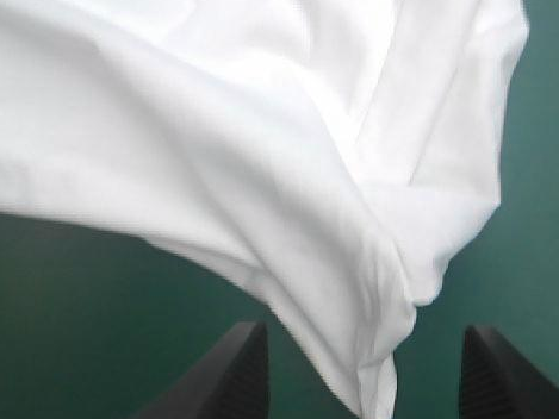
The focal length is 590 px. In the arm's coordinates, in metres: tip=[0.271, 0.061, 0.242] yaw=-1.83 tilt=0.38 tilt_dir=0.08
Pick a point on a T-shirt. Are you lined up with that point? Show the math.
T-shirt: at (217, 110)
Spot straight below the gripper: (396, 293)
Offset right in the picture ≈ -0.077 m
Offset up in the picture ≈ 0.074 m
Picture right, in the arm's axes = (cos(yaw), sin(yaw)) = (cos(-1.83), sin(-1.83)) = (-0.256, -0.967)
Picture up, in the arm's axes = (-sin(yaw), cos(yaw)) = (0.967, -0.256)
Move = offset right × picture right + offset up × picture up = -0.077 × (-0.256, -0.967) + 0.074 × (0.967, -0.256) = (0.091, 0.056) m
Target = tip + move = (0.271, 0.061) + (0.091, 0.056) = (0.362, 0.117) m
Distance to move = √(0.091² + 0.056²) = 0.107 m
Lined up (within 0.02 m)? 0.107 ≥ 0.02, so no
